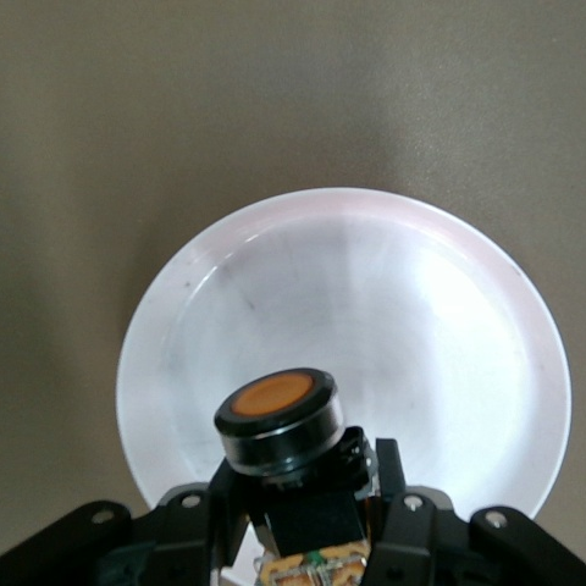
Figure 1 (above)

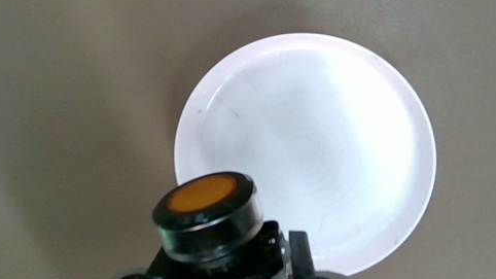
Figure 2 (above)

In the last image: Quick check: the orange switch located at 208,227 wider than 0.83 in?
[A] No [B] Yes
[B]
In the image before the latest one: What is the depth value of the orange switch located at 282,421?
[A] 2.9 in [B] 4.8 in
[B]
